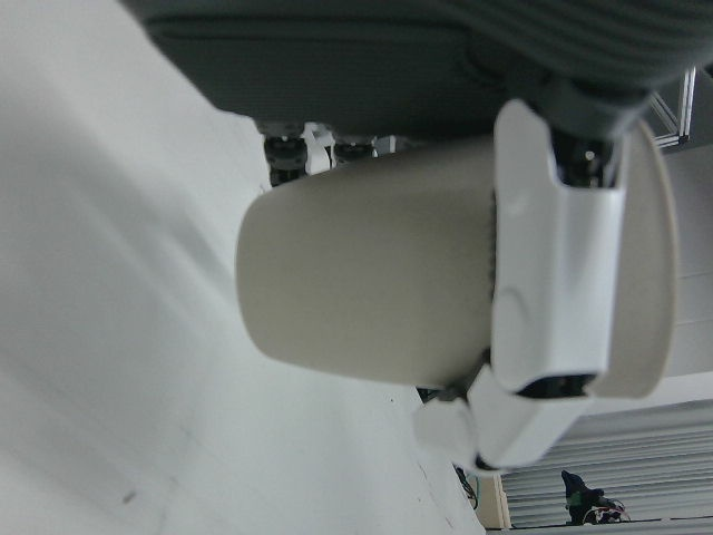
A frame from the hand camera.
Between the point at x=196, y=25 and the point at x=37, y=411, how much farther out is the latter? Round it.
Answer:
~10 centimetres
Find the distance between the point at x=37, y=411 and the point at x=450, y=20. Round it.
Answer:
~18 centimetres
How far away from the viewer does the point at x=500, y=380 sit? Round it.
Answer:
~9 centimetres
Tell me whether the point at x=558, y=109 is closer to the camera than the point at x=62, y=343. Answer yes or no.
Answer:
yes
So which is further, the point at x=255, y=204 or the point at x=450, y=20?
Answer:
the point at x=255, y=204
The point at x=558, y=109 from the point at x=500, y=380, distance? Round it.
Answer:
~4 centimetres
